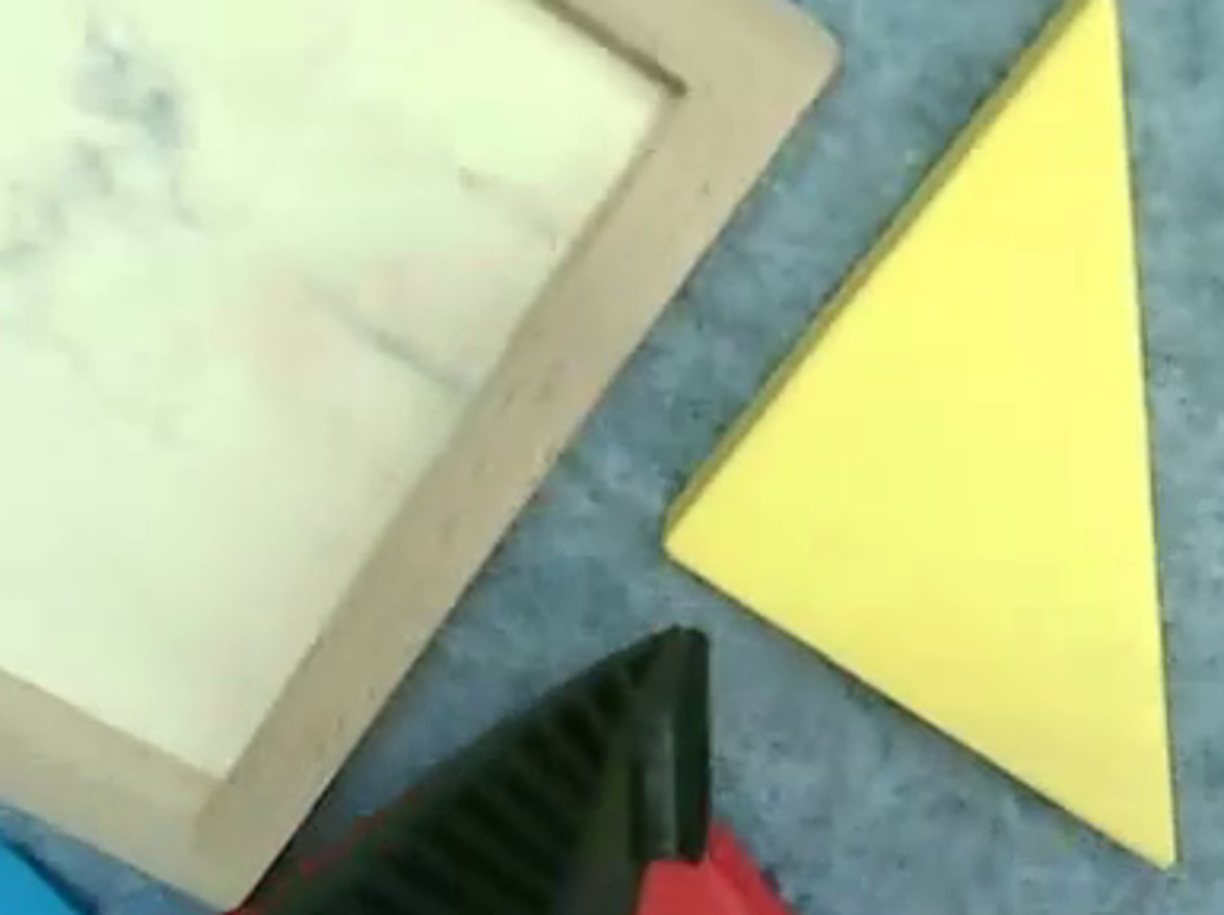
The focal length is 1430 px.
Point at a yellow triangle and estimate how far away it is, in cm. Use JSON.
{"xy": [926, 500], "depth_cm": 14.0}
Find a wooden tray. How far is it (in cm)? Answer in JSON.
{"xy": [246, 131], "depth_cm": 13.4}
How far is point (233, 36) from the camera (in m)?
0.131
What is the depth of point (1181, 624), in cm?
15.6
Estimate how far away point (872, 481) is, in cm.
13.9
